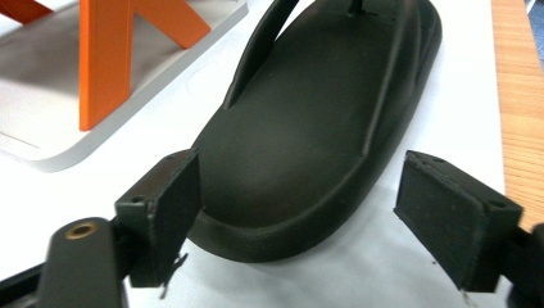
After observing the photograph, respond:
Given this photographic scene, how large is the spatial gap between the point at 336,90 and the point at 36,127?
0.201 metres

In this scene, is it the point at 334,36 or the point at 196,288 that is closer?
the point at 196,288

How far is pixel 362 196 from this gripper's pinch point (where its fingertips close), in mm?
34

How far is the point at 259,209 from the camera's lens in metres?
0.114

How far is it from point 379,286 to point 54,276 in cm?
10.7

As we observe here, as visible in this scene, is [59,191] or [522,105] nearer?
[59,191]

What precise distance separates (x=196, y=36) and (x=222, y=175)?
0.168 m

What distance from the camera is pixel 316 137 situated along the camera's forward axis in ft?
0.458

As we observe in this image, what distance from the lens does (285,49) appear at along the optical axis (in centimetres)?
19.8

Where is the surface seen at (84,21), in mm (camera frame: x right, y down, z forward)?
(-108, -77, 160)

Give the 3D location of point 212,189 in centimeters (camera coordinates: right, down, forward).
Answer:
(-2.6, 1.6, 12.3)

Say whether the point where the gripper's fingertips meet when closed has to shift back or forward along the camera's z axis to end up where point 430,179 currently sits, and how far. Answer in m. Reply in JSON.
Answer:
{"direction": "back", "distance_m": 0.033}

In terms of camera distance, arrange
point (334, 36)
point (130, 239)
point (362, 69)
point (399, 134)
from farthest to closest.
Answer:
point (334, 36)
point (362, 69)
point (399, 134)
point (130, 239)

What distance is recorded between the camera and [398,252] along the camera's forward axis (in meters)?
0.119

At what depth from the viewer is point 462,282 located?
69mm

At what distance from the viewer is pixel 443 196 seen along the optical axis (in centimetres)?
7.5

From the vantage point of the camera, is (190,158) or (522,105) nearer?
(190,158)

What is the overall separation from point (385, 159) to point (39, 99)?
25.1cm

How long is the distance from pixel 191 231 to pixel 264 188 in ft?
0.116

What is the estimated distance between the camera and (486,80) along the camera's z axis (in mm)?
192

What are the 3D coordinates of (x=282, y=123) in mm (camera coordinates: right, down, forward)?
(6, -16, 148)

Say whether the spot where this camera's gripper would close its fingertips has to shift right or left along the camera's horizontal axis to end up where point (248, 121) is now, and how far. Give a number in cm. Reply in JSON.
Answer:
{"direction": "left", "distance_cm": 2.1}

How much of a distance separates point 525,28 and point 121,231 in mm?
370

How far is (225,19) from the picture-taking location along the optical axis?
27.6 cm

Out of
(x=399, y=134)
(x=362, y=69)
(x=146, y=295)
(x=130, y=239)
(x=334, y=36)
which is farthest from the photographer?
(x=334, y=36)

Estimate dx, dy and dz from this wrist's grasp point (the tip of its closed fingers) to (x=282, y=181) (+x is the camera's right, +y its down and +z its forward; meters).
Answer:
(-0.004, 0.006, 0.011)

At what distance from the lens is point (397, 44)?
0.452ft
